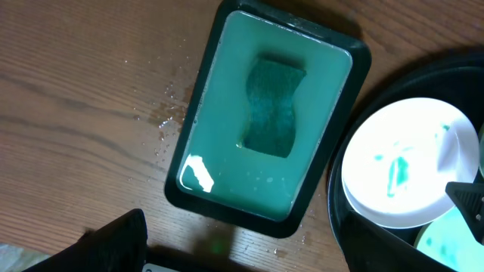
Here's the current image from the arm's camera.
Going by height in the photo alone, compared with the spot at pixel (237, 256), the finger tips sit higher.
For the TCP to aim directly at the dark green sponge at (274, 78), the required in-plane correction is 3.8 centimetres right and 0.3 centimetres up.
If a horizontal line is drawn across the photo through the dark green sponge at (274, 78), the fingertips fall below it.
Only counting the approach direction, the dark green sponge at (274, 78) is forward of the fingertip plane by 23.0 centimetres.
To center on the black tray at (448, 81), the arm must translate right.
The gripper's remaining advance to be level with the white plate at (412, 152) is 22.6 centimetres.
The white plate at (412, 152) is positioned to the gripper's right.
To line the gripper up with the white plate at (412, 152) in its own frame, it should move 23.6 centimetres right and 9.8 centimetres down.
